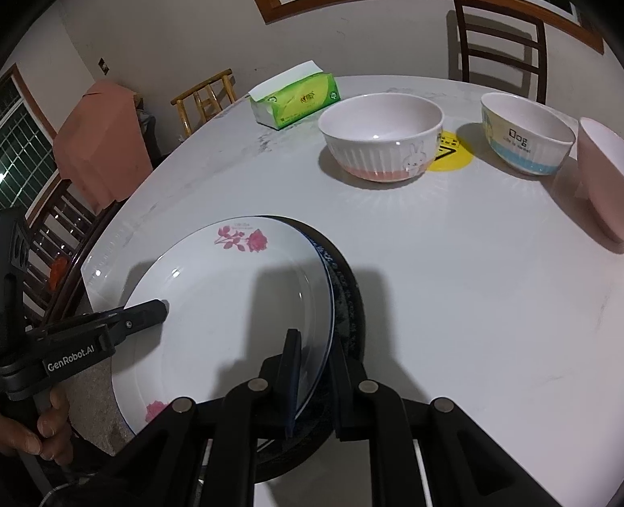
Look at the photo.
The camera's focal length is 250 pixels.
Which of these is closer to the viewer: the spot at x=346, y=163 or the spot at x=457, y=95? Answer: spot at x=346, y=163
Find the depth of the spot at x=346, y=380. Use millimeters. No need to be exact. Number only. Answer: 77
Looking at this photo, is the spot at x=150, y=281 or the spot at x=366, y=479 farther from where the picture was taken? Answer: spot at x=150, y=281
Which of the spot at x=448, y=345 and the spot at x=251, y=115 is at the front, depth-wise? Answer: spot at x=448, y=345
